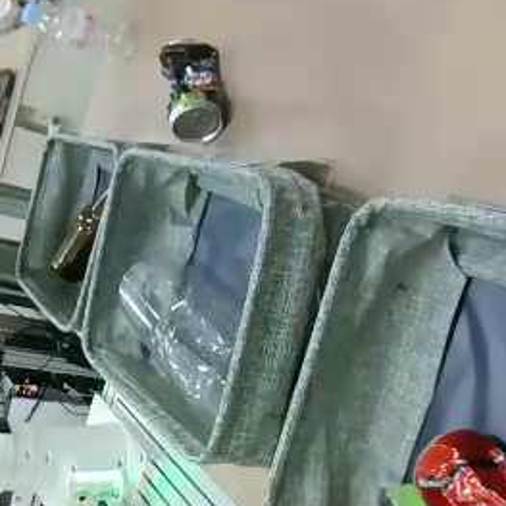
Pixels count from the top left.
What's the grasp width for the dark can located at (197,110)? I'd estimate 5.7 cm.
Estimate the camera's range to the dark can located at (197,110). Approximately 70.4 cm.
